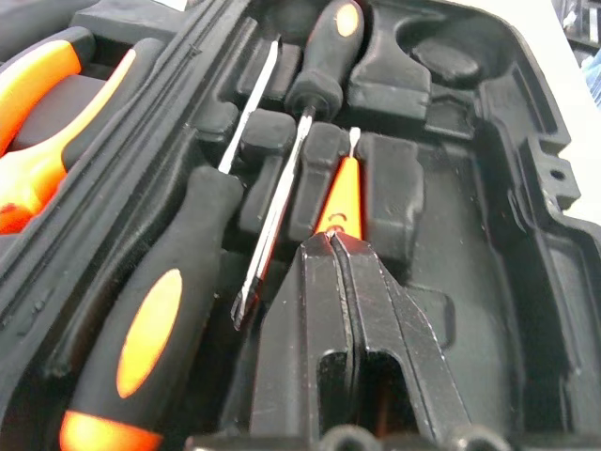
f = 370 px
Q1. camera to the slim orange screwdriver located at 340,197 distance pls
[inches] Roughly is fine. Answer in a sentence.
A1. The slim orange screwdriver located at 340,197 is at a depth of 5 in.

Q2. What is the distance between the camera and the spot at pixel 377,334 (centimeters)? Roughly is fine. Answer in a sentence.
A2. The spot at pixel 377,334 is at a depth of 6 cm.

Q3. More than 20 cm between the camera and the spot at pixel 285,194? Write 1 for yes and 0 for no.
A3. 0

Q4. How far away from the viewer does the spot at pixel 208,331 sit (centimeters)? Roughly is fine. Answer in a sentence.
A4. The camera sees the spot at pixel 208,331 at a depth of 10 cm.

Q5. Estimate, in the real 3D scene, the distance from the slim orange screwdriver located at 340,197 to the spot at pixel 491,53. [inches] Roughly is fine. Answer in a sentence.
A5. The segment joining the slim orange screwdriver located at 340,197 and the spot at pixel 491,53 has a length of 5 in.

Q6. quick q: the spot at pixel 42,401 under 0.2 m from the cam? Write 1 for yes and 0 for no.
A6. 1

